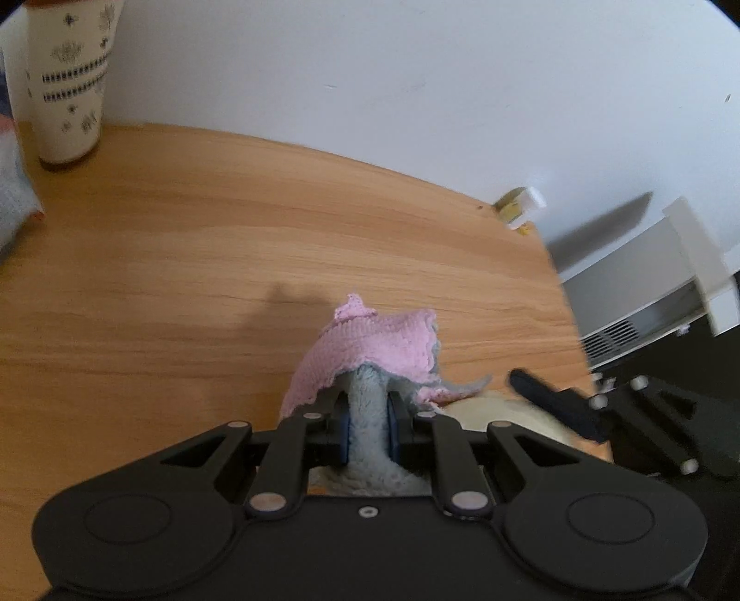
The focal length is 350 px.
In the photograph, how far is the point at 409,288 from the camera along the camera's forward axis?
1.094ft

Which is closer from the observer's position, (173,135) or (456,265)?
(173,135)

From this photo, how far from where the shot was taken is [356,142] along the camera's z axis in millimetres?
354

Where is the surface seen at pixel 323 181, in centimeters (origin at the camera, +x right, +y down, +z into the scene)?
(-5.0, -13.4, 33.5)

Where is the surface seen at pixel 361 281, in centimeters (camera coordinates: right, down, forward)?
(-0.9, -2.8, 30.6)

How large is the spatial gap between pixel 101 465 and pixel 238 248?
0.189 m

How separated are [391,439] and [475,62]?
34.9cm

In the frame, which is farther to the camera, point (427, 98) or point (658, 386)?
point (427, 98)

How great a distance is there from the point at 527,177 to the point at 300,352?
421mm

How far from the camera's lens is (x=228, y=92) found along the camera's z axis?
0.256 meters

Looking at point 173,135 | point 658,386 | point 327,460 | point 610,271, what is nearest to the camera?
point 327,460

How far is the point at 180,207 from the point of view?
9.51 inches

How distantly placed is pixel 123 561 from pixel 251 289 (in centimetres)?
22.8

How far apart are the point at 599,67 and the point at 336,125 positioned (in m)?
0.323

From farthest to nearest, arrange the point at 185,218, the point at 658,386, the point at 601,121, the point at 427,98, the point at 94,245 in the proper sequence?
the point at 601,121 → the point at 427,98 → the point at 185,218 → the point at 94,245 → the point at 658,386

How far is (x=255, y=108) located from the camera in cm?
28.2

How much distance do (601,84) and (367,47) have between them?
0.289 meters

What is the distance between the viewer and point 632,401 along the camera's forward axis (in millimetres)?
143

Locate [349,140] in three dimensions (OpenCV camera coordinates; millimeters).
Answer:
(-25, -191, 351)

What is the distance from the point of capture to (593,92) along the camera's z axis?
0.978 feet

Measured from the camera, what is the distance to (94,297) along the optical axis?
181mm

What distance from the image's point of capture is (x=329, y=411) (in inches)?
4.10

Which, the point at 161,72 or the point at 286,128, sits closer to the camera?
the point at 161,72
